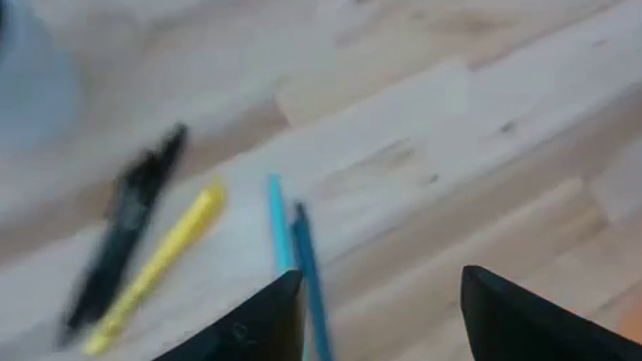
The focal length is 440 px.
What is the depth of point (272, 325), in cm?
7.5
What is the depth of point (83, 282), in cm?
28.9
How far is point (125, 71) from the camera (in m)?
0.330
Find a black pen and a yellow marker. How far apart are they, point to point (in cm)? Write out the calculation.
Black pen: at (118, 234), depth ~ 29.4 cm
Yellow marker: at (158, 263), depth ~ 29.0 cm
Difference across the image ~ 3.4 cm
Depth difference = 29.4 - 29.0 = 0.4 cm
Straight-line distance = sqrt(difference across the image**2 + depth difference**2) = sqrt(3.4**2 + 0.4**2) = 3.4 cm
